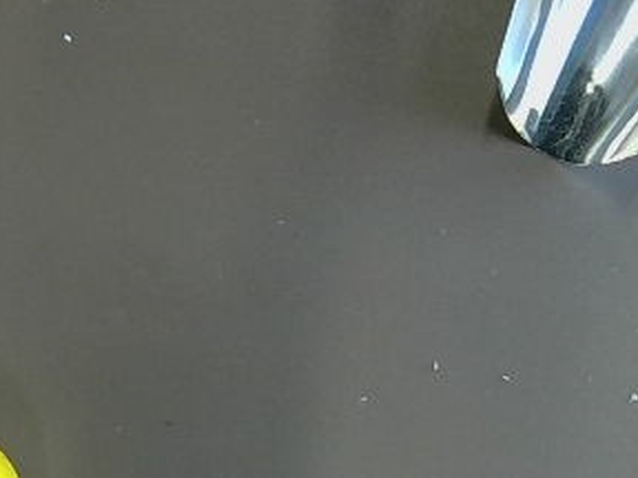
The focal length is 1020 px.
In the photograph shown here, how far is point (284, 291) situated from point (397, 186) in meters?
0.062

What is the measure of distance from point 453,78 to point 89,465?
213 mm

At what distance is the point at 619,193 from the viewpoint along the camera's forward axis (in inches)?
15.88

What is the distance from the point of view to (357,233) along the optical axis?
0.410 meters

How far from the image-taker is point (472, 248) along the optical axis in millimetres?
405

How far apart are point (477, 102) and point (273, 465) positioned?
0.167 meters

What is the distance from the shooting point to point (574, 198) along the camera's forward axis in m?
0.405

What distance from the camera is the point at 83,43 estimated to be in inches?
17.03

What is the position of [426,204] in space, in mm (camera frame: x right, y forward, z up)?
(43, 409, 14)

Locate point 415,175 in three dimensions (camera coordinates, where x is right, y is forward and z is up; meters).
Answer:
(0.039, 0.412, 0.025)

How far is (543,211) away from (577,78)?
5.3 centimetres

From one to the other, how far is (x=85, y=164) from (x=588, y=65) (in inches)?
8.04

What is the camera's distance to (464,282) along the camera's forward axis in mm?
403

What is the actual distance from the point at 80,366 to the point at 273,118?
12.6 cm

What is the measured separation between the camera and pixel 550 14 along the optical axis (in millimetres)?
396

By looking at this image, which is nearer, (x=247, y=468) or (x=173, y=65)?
(x=247, y=468)

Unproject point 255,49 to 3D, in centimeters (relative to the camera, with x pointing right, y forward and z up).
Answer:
(-2.5, 42.5, 7.7)

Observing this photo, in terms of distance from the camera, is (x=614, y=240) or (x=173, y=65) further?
(x=173, y=65)

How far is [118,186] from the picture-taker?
1.384ft

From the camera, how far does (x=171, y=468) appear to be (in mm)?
403
